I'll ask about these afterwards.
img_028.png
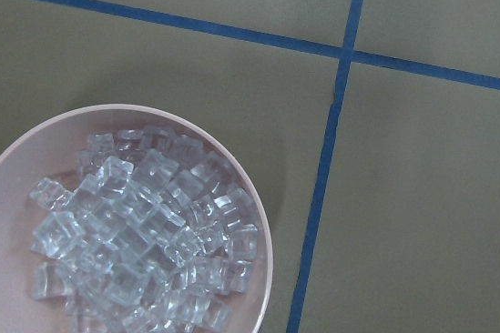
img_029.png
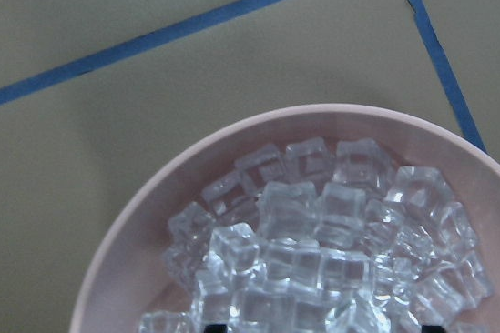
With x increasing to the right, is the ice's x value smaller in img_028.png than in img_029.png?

yes

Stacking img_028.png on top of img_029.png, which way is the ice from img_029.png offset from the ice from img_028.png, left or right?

right

